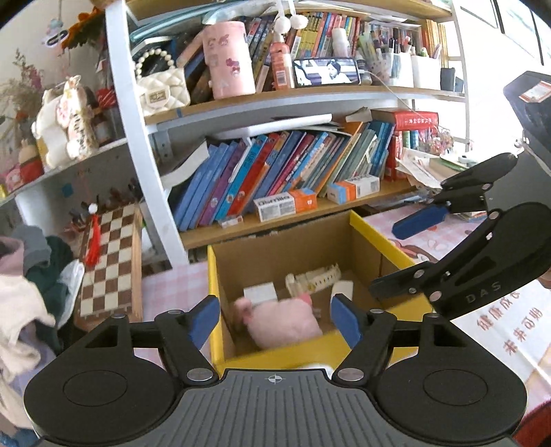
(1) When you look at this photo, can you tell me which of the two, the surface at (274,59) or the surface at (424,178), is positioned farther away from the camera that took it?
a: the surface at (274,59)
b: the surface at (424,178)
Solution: b: the surface at (424,178)
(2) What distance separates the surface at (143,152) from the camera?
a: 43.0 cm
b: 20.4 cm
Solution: a: 43.0 cm
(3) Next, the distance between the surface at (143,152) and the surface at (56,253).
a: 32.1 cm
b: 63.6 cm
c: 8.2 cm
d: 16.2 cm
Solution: a: 32.1 cm
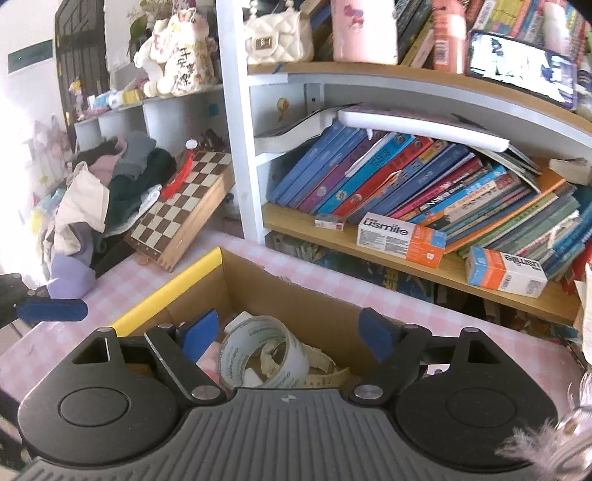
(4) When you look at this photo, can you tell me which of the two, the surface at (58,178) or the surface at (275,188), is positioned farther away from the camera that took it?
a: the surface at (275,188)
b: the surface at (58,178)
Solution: b: the surface at (58,178)
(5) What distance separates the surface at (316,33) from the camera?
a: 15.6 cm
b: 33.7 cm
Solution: b: 33.7 cm
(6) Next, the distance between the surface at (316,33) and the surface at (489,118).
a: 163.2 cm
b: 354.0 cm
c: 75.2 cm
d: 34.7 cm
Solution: d: 34.7 cm
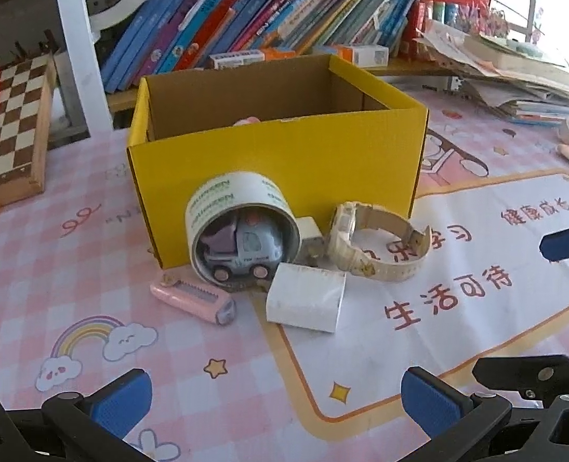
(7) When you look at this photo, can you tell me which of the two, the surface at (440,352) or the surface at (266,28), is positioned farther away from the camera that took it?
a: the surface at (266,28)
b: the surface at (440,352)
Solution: a: the surface at (266,28)
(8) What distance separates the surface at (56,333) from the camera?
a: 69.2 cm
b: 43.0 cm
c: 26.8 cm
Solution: c: 26.8 cm
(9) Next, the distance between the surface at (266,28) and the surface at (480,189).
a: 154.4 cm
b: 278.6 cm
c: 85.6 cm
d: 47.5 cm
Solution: d: 47.5 cm
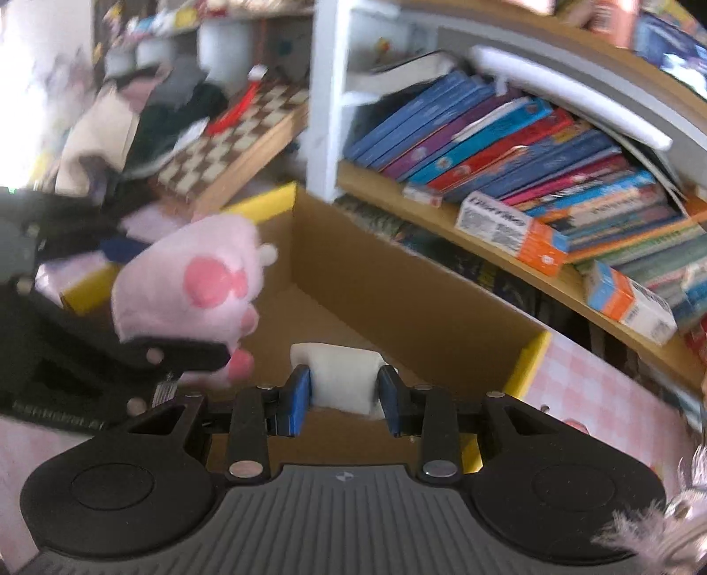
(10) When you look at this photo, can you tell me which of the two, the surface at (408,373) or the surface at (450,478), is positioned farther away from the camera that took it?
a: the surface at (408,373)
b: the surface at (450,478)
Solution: a: the surface at (408,373)
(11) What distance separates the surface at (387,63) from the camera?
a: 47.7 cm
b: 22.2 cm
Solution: a: 47.7 cm
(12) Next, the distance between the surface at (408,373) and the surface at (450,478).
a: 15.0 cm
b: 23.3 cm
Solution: b: 23.3 cm
